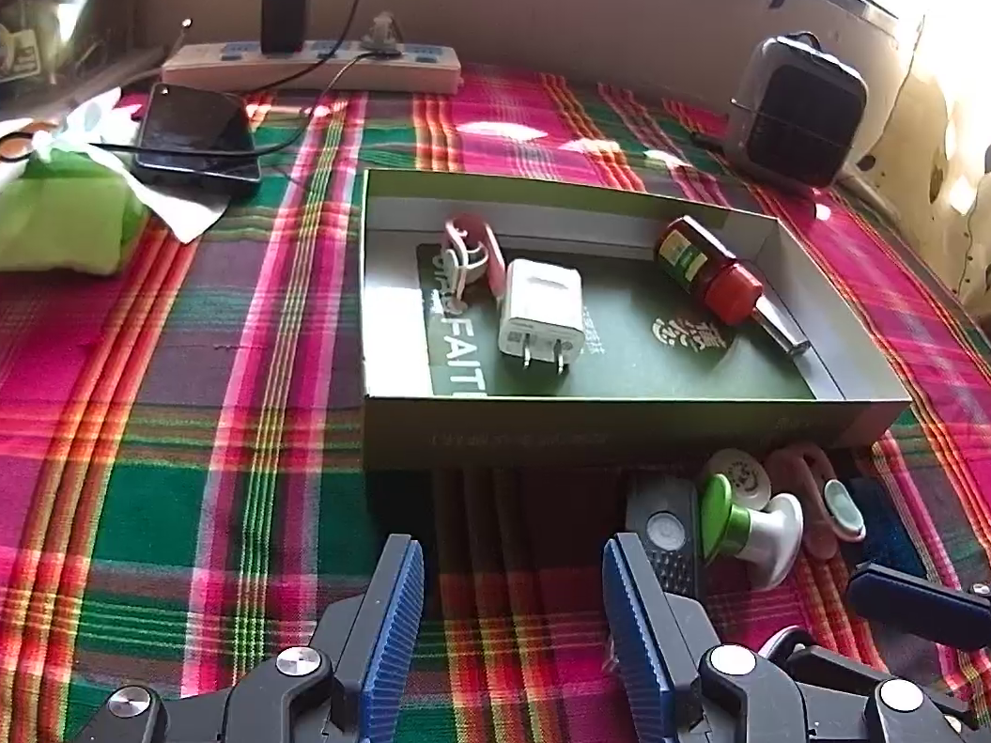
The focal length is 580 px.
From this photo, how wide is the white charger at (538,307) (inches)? roughly 1.3 inches
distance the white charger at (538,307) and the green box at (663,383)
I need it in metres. Around 0.064 metres, point to point.
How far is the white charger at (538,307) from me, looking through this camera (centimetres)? It's roughly 22.7 centimetres from the lens.
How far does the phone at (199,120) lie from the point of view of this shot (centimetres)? About 29.7 centimetres from the camera.
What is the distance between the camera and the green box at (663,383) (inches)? Depth: 9.6 inches.
